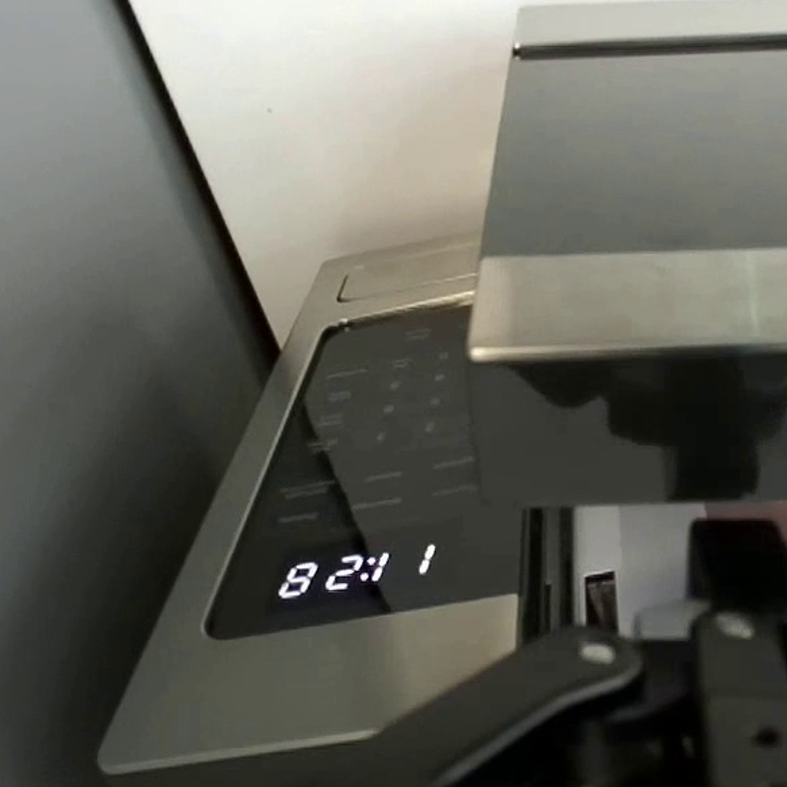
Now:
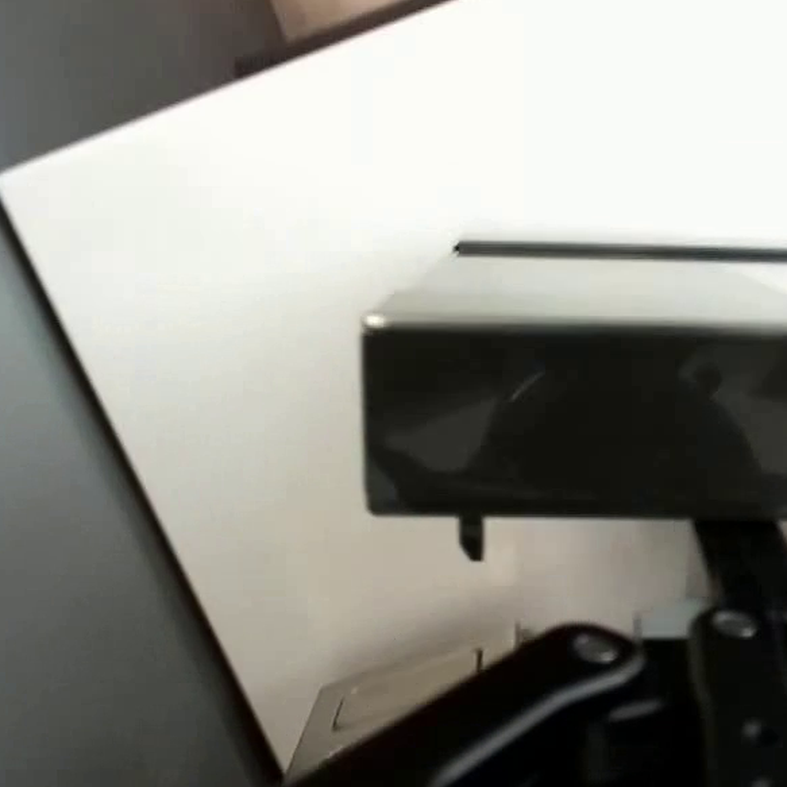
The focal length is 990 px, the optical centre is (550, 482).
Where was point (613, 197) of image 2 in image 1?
out of view
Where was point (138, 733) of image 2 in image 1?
[123, 290]
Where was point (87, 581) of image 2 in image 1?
[63, 111]
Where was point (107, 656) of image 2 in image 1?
[88, 201]
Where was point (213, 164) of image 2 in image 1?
out of view
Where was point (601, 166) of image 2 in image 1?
out of view
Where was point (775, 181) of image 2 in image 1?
out of view
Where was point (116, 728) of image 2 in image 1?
[100, 279]
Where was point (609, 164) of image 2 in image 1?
out of view
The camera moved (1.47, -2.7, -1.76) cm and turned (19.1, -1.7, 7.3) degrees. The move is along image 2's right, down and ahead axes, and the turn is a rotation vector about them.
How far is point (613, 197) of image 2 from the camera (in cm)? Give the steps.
Match in image 1: out of view, so can't triangulate
Depth by eye ≈ 42.8 cm
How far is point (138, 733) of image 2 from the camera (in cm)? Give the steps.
Match in image 1: (123, 290)
Lens distortion: small
Corrected for the turn = (123, 290) rotated by (-19.1, 1.7, -7.3) degrees = (158, 676)
Parallax in y = 676 - 733 = -57 px
Pixels from centre = 676 - 482 = 194 px
Depth = (focal length * move down - pixels from centre * move ahead) / parallax = (990 * (-2.7) - 194 * (-1.76)) / (-57) = (-2673 - (-341.44)) / (-57) = -2331.56 / (-57) = 40.9 cm
